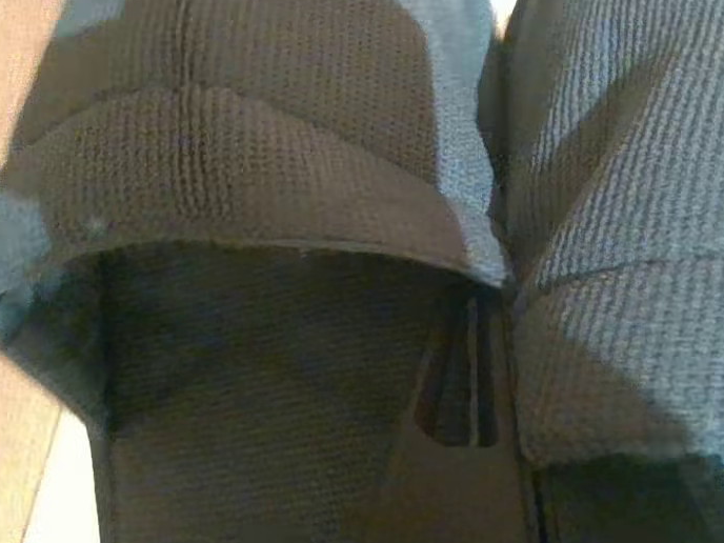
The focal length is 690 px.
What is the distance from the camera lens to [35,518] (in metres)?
0.415

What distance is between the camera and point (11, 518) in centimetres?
41.1

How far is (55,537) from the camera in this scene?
415mm

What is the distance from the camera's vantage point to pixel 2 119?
381mm

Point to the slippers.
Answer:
[719, 234]

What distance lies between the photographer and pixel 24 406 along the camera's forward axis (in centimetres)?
40.3
